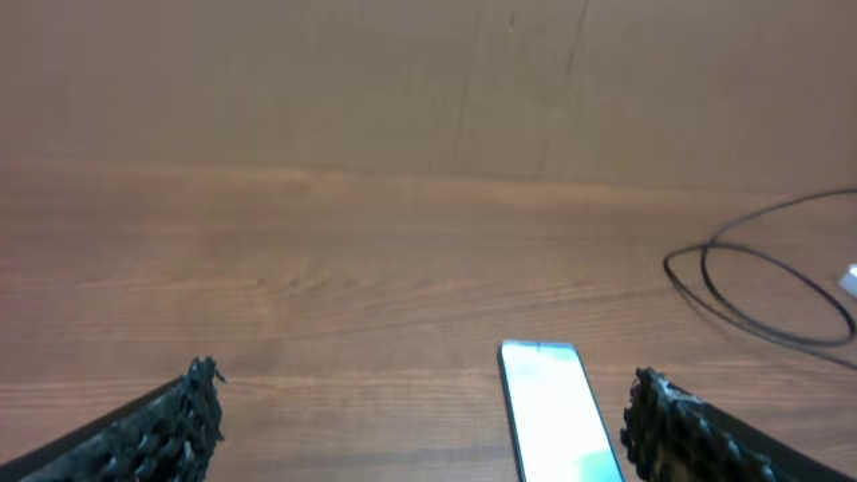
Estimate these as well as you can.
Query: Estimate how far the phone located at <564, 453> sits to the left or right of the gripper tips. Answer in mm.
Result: right 102 millimeters
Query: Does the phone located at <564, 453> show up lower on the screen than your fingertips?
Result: yes
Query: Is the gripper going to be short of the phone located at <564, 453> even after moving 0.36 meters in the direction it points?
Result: no
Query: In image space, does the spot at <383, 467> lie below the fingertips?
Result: yes
